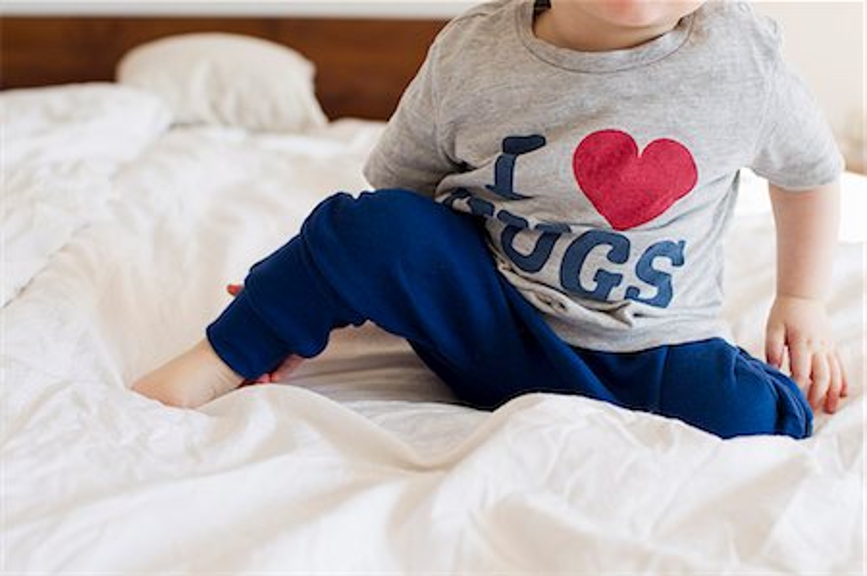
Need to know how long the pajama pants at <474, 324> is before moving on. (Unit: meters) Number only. 0.47
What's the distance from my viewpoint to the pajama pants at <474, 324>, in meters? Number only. 1.27
